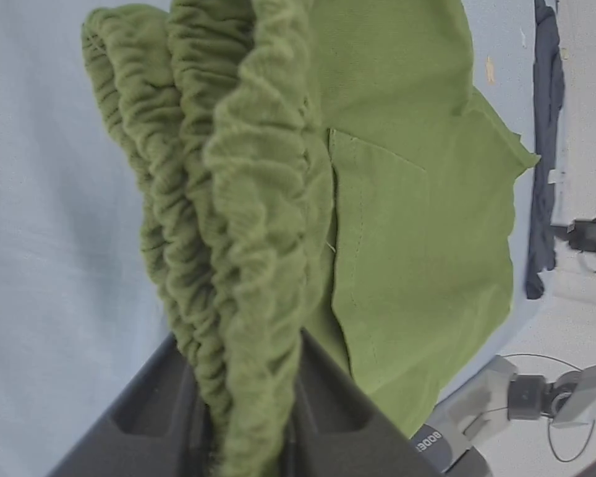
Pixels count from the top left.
* **farther from viewpoint the surface at (123, 309) vs the surface at (12, 300):** surface at (123, 309)
* **measured depth of the surface at (54, 330) (meters):** 0.11
* **the surface at (102, 302)-to-surface at (480, 74) depth gap (meters):** 0.19
* **camera-to-surface at (127, 231) distance (meters):** 0.12
